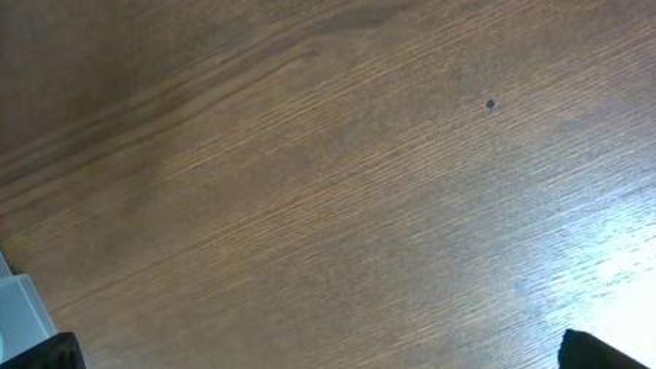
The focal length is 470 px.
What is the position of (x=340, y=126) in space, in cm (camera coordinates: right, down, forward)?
(0.7, -3.4, 28.1)

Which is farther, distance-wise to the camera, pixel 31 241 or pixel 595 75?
pixel 31 241

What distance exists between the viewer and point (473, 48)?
0.275 meters

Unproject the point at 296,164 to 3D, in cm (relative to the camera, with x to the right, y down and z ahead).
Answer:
(-1.9, -1.2, 28.3)

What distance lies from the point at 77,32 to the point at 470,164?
9.85 inches

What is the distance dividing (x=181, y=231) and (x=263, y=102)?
3.68 inches

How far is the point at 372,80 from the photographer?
0.913 ft

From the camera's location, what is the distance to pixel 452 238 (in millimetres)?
282

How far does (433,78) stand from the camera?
27.7 centimetres

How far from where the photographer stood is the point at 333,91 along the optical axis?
0.918 ft

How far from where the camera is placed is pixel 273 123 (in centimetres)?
28.2

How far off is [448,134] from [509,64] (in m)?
0.052

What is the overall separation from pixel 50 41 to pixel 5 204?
4.24 inches

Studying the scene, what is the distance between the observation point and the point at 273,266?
28.7cm

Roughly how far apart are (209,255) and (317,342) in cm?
8.5

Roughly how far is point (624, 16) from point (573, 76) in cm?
4.3

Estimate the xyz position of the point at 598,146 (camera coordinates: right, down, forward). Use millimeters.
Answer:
(154, -22, 275)

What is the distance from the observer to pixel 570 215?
0.911 feet

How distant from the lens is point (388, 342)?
0.941 feet
